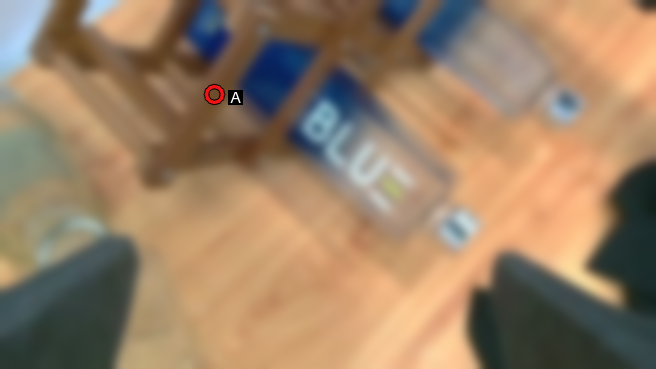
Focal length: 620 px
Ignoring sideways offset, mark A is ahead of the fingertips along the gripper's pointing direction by 0.170m.
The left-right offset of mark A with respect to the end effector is 0.057m to the left.
